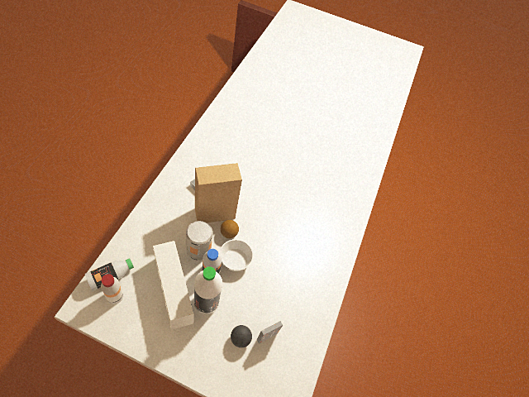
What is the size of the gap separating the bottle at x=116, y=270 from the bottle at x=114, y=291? Around 0.4 inches.
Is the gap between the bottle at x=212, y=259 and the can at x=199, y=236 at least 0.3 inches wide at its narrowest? Yep.
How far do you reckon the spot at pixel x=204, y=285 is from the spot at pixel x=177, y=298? Around 4.3 inches.
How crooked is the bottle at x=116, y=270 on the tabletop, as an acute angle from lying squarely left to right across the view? Around 32 deg.
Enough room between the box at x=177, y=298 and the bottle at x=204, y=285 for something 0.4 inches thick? Yep.
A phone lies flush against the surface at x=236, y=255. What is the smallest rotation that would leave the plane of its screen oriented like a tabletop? Around 0 deg.
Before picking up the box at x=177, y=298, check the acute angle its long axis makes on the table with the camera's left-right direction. Around 70 deg.
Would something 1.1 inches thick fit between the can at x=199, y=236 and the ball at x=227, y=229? Yep.
